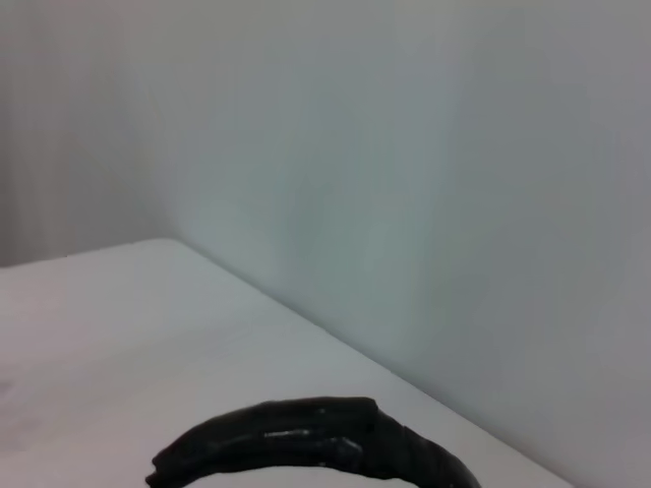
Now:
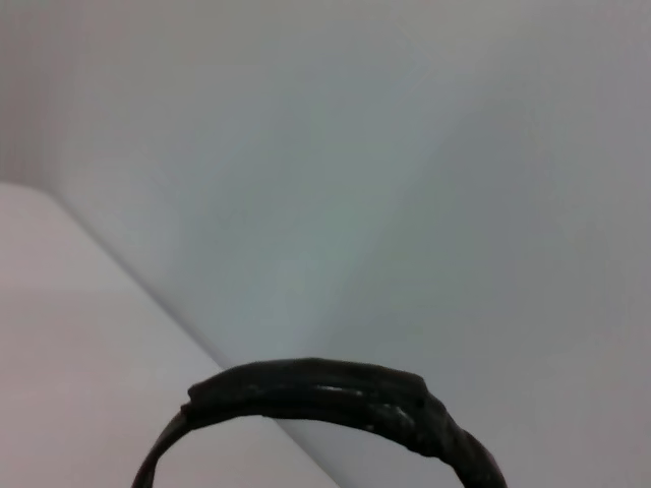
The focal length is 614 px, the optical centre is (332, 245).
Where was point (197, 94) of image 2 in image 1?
[256, 99]
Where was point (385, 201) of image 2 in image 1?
[443, 143]
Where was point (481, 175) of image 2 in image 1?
[527, 84]
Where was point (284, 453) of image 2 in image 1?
[426, 410]
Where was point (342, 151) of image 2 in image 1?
[390, 108]
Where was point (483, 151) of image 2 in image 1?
[521, 59]
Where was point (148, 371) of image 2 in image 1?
[285, 364]
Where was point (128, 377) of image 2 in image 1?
[268, 374]
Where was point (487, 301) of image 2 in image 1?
[573, 213]
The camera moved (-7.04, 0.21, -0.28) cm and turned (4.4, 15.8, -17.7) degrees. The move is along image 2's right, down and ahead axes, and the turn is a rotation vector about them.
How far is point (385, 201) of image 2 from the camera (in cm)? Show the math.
Match in image 1: (443, 143)
Lens distortion: small
Corrected for the turn = (443, 143) rotated by (-4.4, -15.8, 17.7) degrees = (293, 204)
Parallax in x = 293 - 385 = -92 px
Pixels from centre = 293 - 332 = -39 px
Depth = (focal length * move right - pixels from centre * move ahead) / parallax = (614 * (-7.04) - (-39) * (-0.28)) / (-92) = (-4322.56 - 10.92) / (-92) = -4333.48 / (-92) = 47.1 cm
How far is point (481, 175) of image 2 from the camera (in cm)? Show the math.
Match in image 1: (527, 84)
Lens distortion: small
Corrected for the turn = (527, 84) rotated by (-4.4, -15.8, 17.7) degrees = (382, 177)
Parallax in x = 382 - 481 = -99 px
Pixels from centre = 382 - 332 = 50 px
Depth = (focal length * move right - pixels from centre * move ahead) / parallax = (614 * (-7.04) - 50 * (-0.28)) / (-99) = (-4322.56 - (-14)) / (-99) = -4308.56 / (-99) = 43.5 cm
